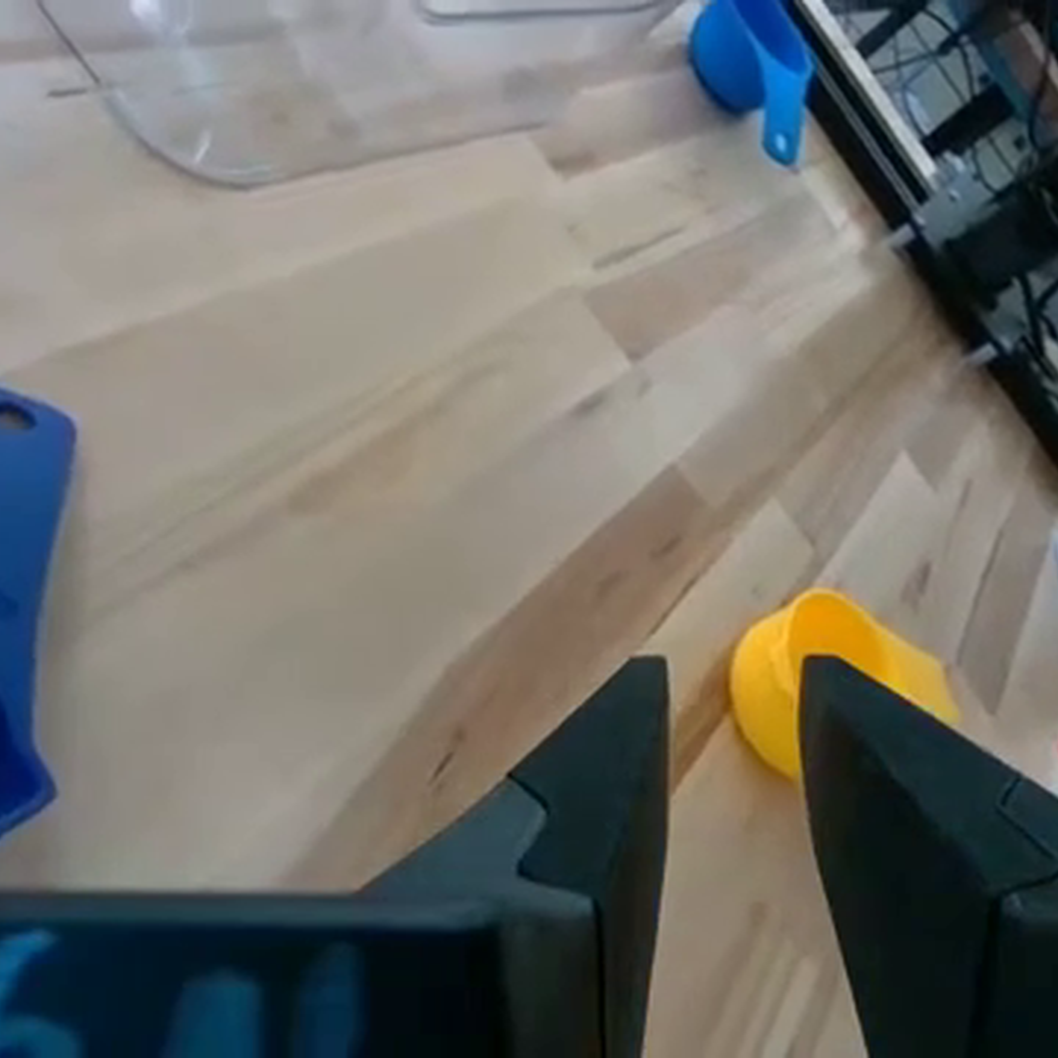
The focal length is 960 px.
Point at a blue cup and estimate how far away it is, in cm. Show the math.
Pixel: (753, 63)
Edges: (700, 82), (806, 82)
Span in the image = 806 − 700 = 106 px
Physical span ≈ 6.5 cm
Distance = focal length × physical span / span in the image = 960 × 6.5 / 106 = 58.9 cm
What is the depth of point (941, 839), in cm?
6.6
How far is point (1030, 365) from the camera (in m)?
0.725
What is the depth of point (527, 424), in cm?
36.7
